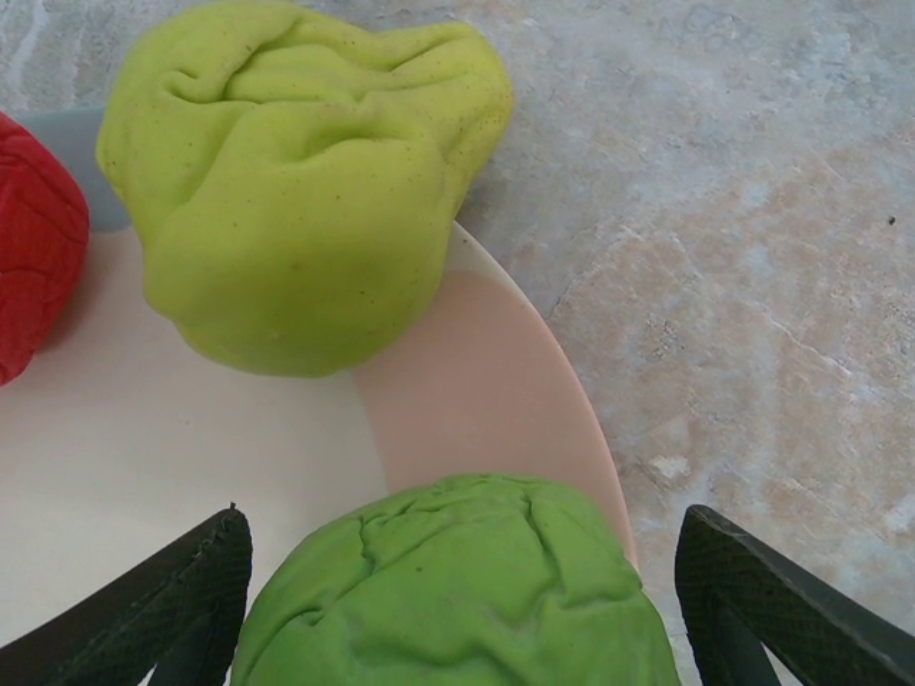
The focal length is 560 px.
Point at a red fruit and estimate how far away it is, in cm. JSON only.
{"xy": [43, 203], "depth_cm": 11.5}
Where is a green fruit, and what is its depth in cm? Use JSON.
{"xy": [465, 579], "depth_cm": 7.1}
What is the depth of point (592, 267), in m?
0.141
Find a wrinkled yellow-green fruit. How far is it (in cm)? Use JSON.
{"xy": [290, 153], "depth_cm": 8.0}
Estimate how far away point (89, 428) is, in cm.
13.5
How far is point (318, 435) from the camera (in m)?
0.132
